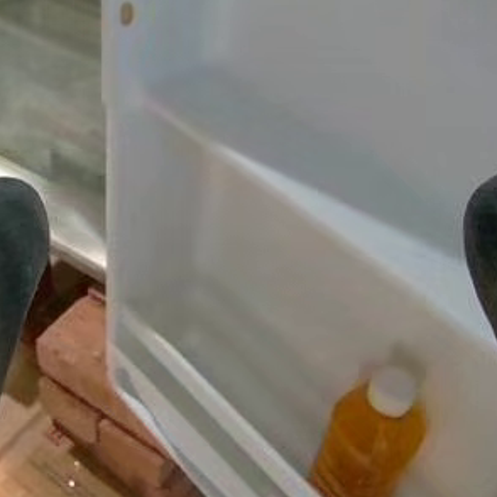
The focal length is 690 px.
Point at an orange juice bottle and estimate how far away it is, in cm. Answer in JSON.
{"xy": [362, 453], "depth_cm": 47.6}
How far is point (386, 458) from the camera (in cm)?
47.2
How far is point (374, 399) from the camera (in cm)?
47.0
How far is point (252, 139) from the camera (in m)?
0.432
